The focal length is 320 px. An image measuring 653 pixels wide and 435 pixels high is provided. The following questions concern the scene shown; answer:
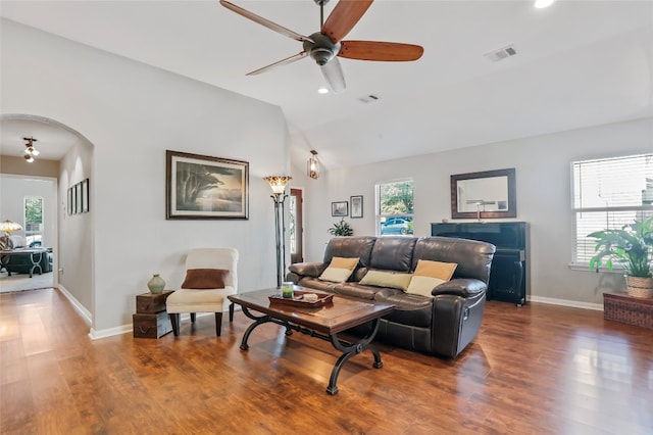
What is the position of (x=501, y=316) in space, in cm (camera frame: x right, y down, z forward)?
(229, 129, 420)

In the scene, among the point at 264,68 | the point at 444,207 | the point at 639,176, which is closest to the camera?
the point at 264,68

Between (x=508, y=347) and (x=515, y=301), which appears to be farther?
(x=515, y=301)

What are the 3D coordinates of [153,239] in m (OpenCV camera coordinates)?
(-2.11, 0.27, 3.92)

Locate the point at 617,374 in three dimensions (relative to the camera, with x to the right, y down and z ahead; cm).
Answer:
(231, 124, 255)

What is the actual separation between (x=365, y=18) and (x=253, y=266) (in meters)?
3.53

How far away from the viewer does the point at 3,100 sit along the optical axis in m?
3.02

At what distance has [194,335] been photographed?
358 centimetres

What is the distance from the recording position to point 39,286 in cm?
641

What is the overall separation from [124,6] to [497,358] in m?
4.48

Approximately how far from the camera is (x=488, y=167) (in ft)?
17.6

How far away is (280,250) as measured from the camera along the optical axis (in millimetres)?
4938

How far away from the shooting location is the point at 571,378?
2496mm

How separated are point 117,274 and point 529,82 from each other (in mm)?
5415

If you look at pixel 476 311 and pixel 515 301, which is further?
pixel 515 301

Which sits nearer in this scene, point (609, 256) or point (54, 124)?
point (54, 124)

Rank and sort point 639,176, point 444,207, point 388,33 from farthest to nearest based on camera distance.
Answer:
point 444,207 > point 639,176 > point 388,33

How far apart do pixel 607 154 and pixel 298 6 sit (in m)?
4.45

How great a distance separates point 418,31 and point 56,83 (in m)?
3.68

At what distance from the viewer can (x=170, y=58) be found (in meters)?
3.64

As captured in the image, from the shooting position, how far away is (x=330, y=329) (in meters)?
2.22

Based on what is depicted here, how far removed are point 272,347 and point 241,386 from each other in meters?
0.75

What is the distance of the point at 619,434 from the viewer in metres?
1.84
